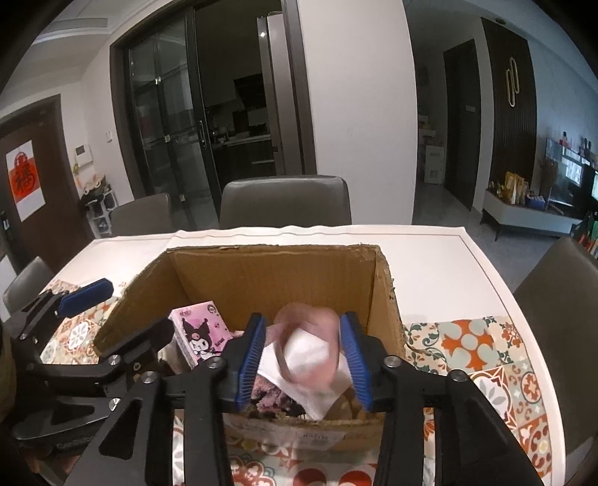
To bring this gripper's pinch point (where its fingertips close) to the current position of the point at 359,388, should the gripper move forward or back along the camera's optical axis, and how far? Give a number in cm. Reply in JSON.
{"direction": "back", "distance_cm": 5.2}

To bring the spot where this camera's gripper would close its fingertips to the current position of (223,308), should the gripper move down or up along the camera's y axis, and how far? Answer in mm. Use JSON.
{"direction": "down", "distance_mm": 27}

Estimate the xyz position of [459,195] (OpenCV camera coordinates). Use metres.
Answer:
(2.068, -0.821, 2.445)

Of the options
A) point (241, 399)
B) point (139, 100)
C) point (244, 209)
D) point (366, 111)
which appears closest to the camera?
point (241, 399)

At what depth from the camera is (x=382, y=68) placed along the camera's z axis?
856 millimetres

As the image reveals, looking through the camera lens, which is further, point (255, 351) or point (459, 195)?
point (459, 195)

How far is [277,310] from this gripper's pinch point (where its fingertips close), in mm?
133

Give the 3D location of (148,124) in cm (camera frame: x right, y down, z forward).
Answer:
(-121.9, -105.9, 129.8)

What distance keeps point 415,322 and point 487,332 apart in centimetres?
12.4

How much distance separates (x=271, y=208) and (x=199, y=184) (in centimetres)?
129.5

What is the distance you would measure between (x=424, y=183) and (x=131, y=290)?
11.846ft

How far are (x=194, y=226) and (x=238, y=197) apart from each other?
1.420 metres

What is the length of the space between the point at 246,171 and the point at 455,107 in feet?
10.441

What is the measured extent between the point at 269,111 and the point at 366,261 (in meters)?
1.538

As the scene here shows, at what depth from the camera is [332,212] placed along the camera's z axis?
0.565 meters

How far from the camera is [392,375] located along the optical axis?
7.0 cm

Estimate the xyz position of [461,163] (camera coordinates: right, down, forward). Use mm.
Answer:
(2040, -1200, 2255)

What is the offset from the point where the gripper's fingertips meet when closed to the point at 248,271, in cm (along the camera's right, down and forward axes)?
(-5.6, -2.2, 10.0)

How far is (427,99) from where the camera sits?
255.6 cm

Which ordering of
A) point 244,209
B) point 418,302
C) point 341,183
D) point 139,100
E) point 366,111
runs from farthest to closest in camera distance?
1. point 139,100
2. point 366,111
3. point 244,209
4. point 341,183
5. point 418,302

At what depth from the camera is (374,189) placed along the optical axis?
128.3 cm

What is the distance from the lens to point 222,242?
55.5 centimetres

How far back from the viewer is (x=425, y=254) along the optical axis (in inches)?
16.71

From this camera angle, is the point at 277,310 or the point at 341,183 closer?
the point at 277,310

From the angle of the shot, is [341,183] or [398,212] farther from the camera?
[398,212]

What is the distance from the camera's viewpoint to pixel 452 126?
2.270 meters

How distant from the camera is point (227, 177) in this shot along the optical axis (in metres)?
3.272
